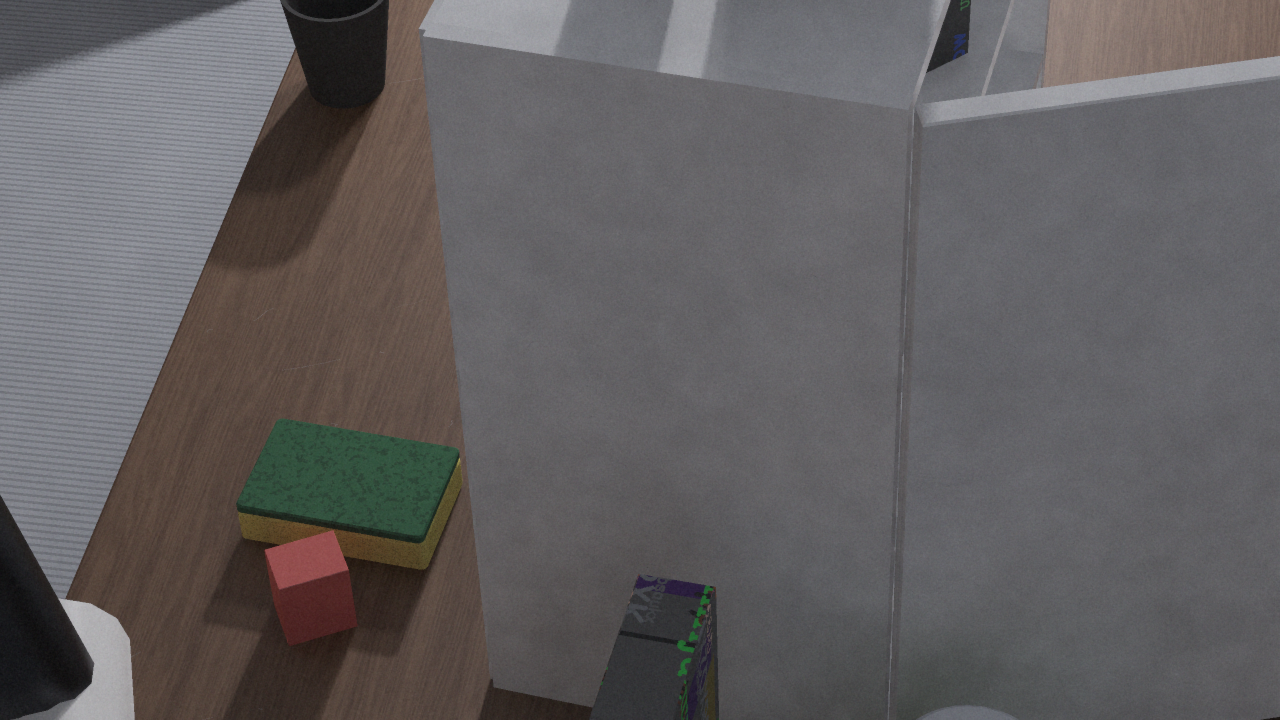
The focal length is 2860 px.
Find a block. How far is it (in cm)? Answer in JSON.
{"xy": [311, 588], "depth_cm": 147.4}
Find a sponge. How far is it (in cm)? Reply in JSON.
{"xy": [351, 492], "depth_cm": 153.8}
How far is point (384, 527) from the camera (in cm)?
151.8
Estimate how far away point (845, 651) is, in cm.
137.4
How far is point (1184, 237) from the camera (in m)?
1.20
